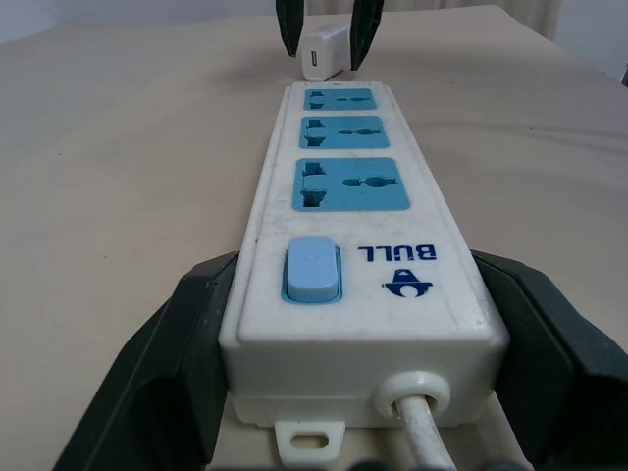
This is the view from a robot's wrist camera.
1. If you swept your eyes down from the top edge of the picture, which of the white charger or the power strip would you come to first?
the white charger
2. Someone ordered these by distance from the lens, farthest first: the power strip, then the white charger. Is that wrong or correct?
wrong
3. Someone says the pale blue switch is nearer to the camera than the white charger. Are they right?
yes
